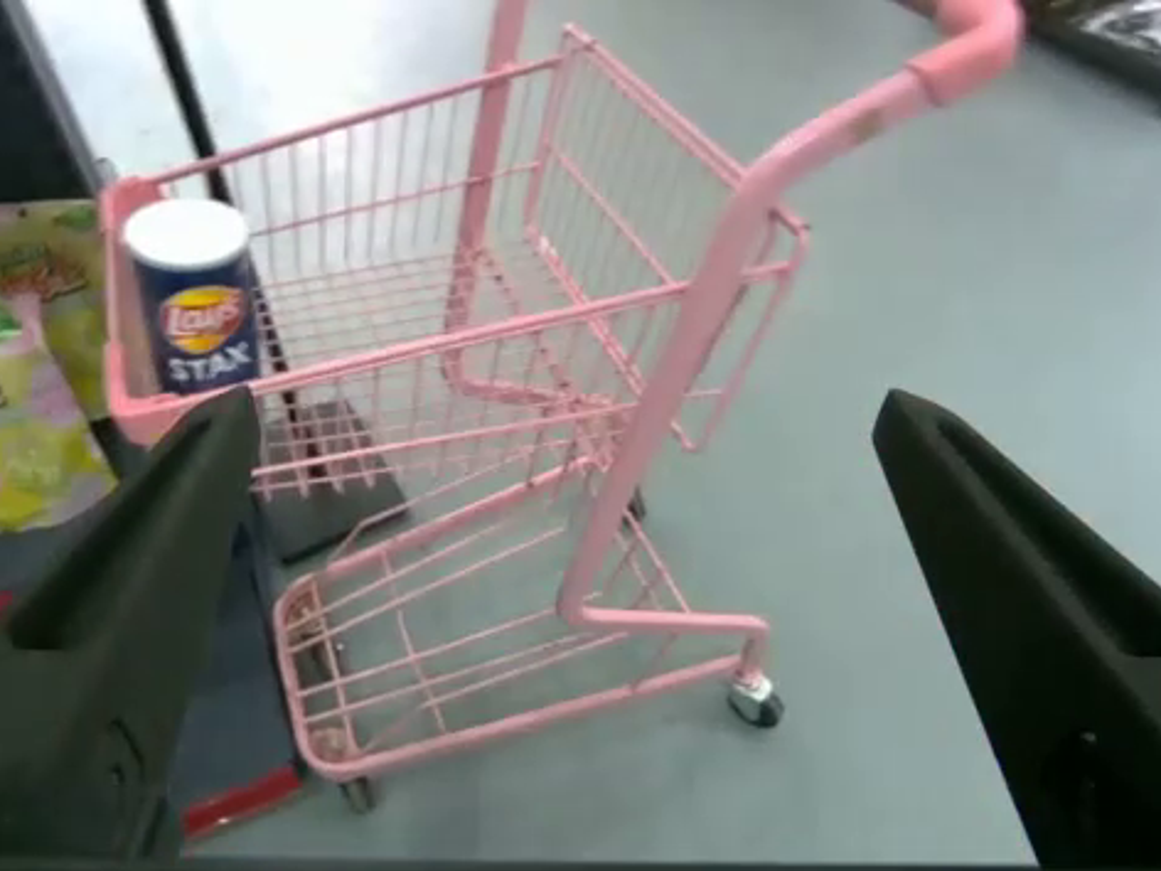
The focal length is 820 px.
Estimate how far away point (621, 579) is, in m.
1.293
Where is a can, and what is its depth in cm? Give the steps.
Pixel: (185, 234)
Edges: (144, 305), (257, 278)
Size in pixels = √((257 - 144)² + (305 - 278)²) = 116 px
True size ≈ 6.7 cm
Depth = focal length · true size / size in pixels = 820 · 6.7 / 116 = 47.4 cm
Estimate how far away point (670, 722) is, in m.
1.140
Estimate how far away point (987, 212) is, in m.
1.968
